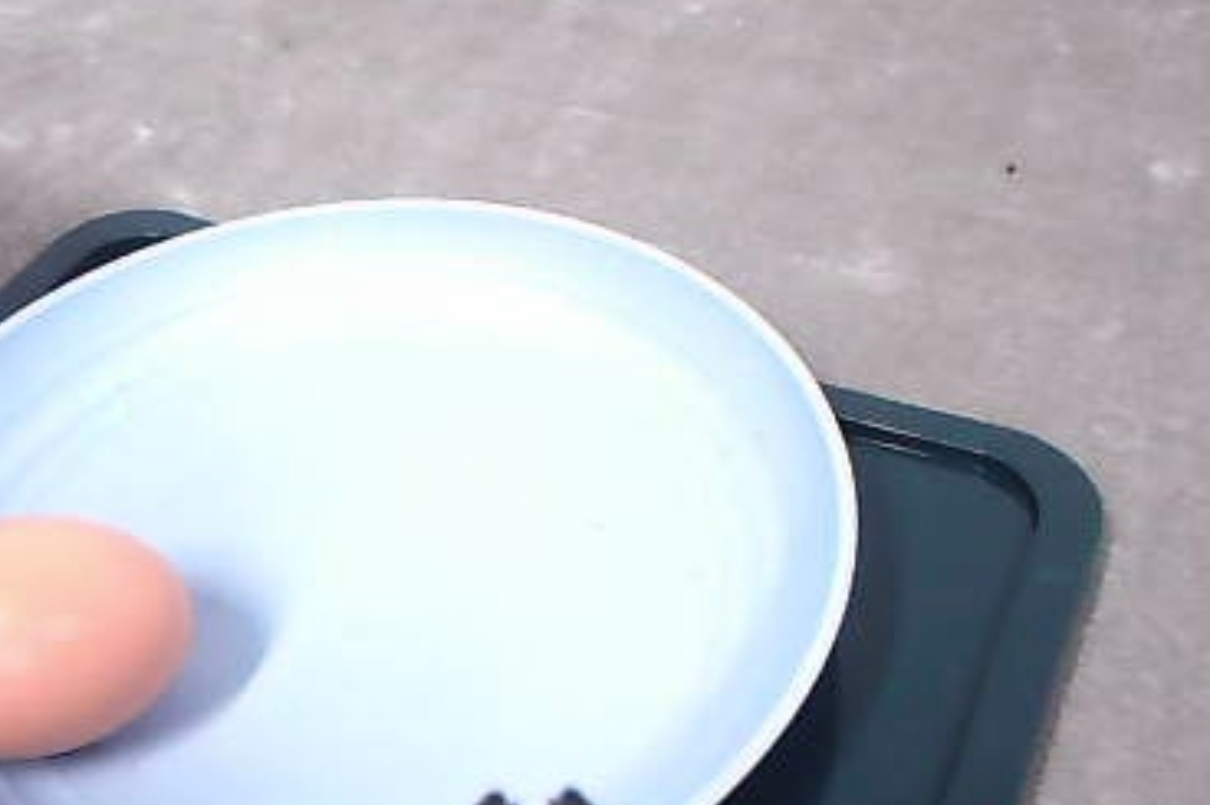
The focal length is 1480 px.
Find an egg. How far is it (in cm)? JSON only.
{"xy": [21, 632], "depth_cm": 25.1}
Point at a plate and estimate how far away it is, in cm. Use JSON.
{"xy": [494, 491], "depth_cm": 31.6}
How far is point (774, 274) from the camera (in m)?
0.374
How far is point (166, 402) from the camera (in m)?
0.336
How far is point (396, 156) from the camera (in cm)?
42.2
